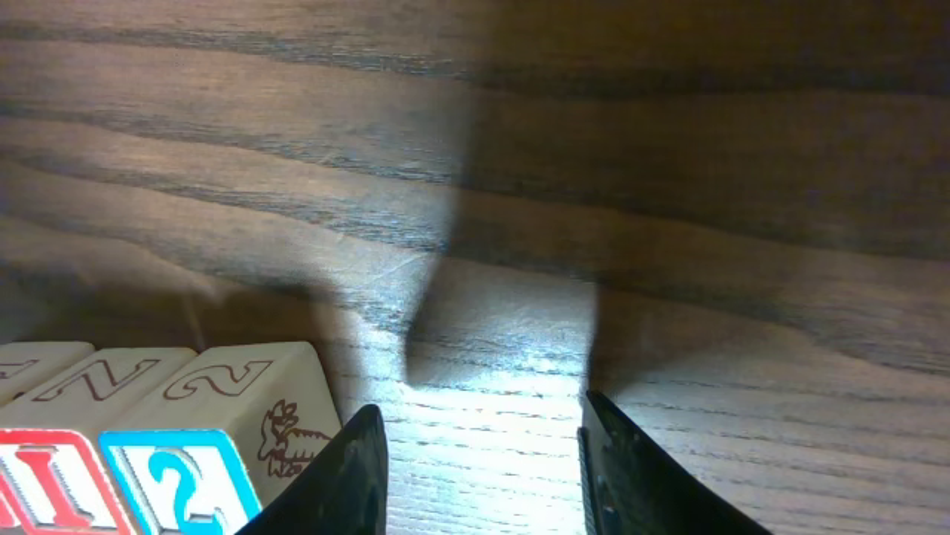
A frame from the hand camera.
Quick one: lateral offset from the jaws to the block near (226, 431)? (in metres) 0.041 metres to the left, approximately.
